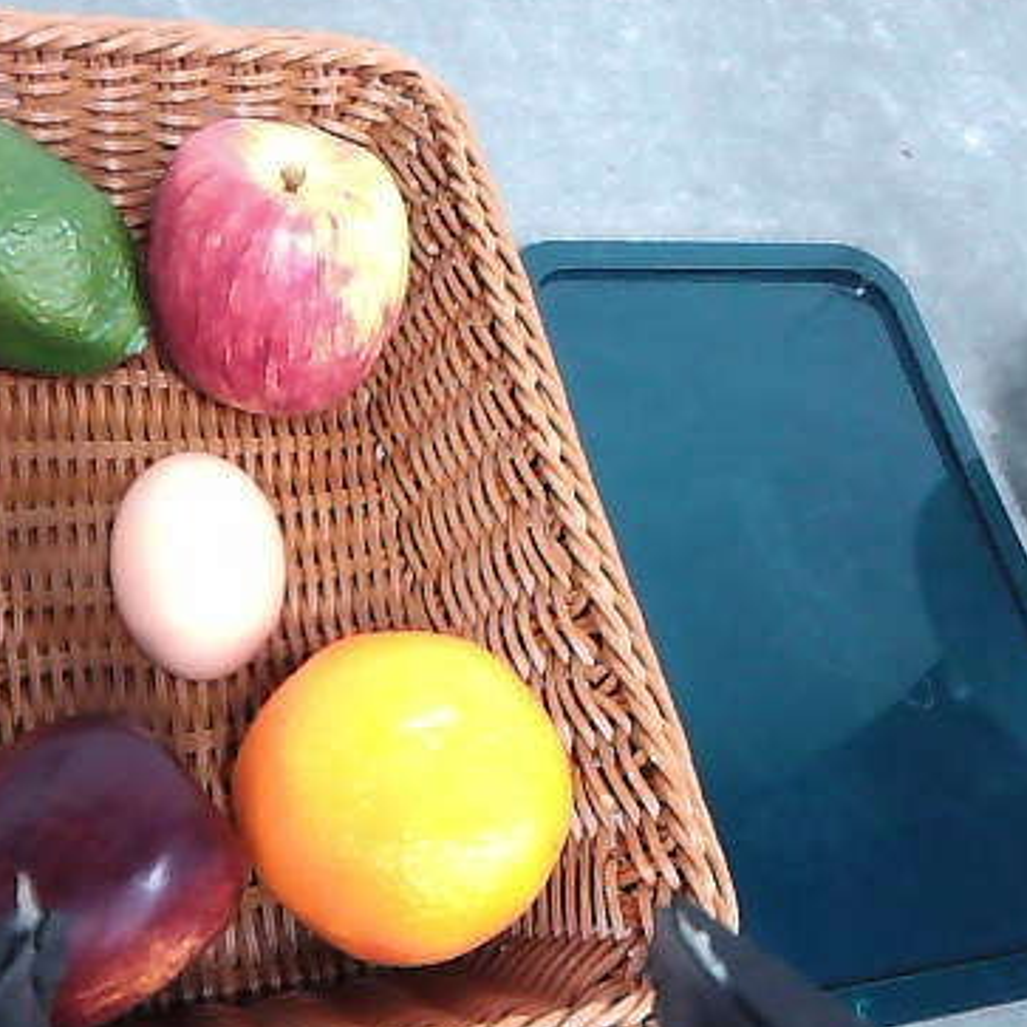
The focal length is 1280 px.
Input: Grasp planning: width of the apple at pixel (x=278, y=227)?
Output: about 6.8 centimetres
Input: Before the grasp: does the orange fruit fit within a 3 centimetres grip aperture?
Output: no
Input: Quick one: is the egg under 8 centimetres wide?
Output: yes
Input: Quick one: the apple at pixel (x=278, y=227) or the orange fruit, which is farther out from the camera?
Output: the apple
